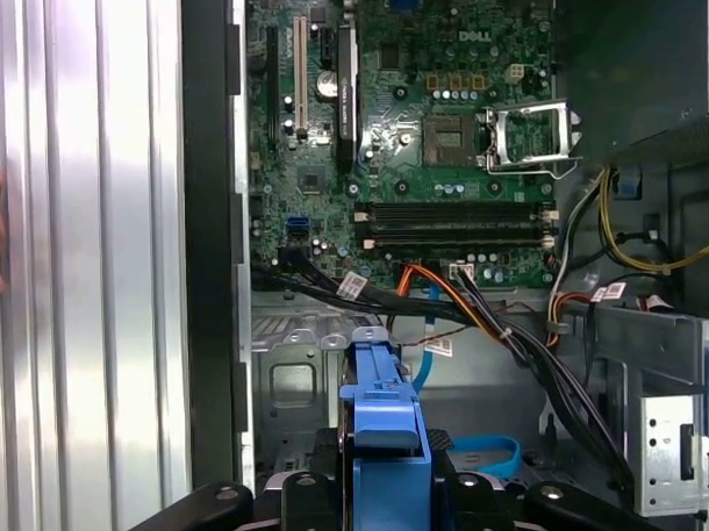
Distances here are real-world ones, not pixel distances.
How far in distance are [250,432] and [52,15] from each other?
37.7 centimetres

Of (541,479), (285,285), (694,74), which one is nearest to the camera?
(694,74)

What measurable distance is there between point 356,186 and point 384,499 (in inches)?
10.62

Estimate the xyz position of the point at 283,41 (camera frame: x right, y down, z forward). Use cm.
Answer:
(-5.6, -17.6, 36.1)

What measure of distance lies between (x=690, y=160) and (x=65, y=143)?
19.23 inches

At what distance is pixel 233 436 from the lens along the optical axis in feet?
0.670

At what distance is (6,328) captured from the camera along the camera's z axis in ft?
1.189

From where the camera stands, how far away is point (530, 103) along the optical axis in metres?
0.365

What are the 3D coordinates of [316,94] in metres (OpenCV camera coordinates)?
(-0.029, -0.133, 0.359)

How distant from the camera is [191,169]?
0.202m

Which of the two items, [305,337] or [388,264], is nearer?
[305,337]

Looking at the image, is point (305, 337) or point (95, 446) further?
point (95, 446)

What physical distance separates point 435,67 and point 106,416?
0.388 metres

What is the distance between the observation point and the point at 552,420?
334 millimetres

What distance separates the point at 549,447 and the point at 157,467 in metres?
0.329

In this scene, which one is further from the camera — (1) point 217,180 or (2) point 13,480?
(2) point 13,480

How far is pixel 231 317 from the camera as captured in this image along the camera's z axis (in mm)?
204

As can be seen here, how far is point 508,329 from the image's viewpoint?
0.320m

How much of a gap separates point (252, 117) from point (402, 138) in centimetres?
11.9

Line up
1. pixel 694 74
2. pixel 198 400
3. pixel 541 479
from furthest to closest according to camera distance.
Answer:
pixel 541 479 → pixel 694 74 → pixel 198 400

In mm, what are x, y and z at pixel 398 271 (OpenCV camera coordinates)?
(34, 5, 365)

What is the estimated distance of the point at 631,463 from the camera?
0.786 feet

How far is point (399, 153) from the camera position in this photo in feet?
1.216
